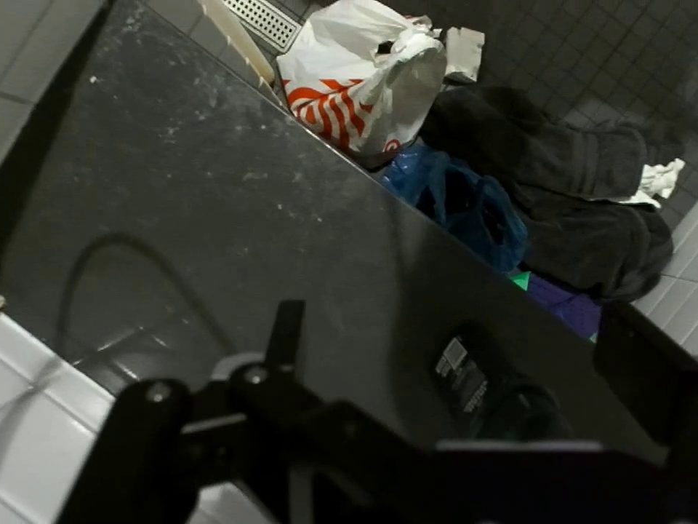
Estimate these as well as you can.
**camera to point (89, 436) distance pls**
12.0in

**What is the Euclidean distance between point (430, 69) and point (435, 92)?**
3.7in

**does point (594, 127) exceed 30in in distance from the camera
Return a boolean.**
True

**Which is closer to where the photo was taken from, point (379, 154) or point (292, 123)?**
Point (292, 123)

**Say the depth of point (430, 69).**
39.7in

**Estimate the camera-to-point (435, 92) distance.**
43.3in

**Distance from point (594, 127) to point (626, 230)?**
9.4in

